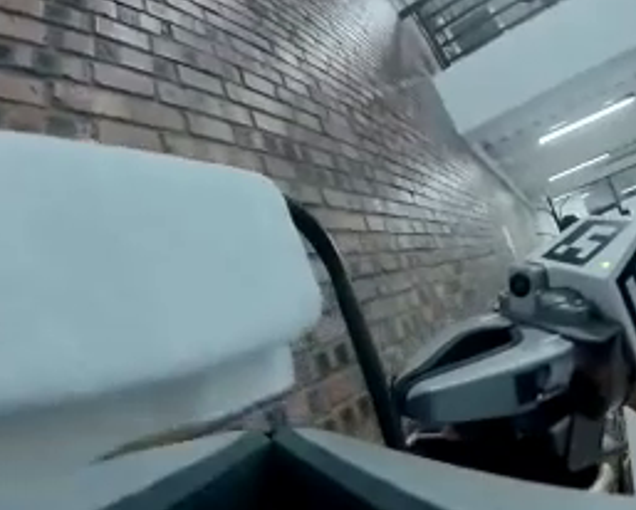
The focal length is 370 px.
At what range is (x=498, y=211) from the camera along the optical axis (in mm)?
3351

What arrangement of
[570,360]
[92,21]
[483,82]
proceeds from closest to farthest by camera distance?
[570,360] → [92,21] → [483,82]

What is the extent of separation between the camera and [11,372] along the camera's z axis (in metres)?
0.152

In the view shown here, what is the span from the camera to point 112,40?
0.549 m

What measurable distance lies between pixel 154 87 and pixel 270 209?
0.427m

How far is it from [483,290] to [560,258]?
1.808 meters

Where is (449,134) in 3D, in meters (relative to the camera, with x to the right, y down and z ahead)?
(1.003, -0.905, 2.720)

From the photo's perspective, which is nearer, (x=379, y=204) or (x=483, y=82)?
(x=379, y=204)

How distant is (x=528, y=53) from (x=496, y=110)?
576mm

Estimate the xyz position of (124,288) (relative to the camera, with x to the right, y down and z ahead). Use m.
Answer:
(-0.122, 0.021, 0.217)

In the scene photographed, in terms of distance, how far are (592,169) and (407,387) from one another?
21.232 feet

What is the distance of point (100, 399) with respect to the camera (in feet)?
0.647

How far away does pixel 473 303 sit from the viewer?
5.491 feet

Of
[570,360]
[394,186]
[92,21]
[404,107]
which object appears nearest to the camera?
[570,360]

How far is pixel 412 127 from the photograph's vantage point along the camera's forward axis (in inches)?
73.98

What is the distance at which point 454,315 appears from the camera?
139.4 cm

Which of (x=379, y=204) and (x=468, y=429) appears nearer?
(x=468, y=429)

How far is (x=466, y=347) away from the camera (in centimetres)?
24.9

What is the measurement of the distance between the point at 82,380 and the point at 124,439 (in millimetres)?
75

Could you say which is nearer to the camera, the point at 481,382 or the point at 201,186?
the point at 481,382

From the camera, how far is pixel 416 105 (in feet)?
7.193

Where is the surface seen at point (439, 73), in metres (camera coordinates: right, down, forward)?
(1.129, -1.650, 3.176)

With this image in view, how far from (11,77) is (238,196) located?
15.88 inches
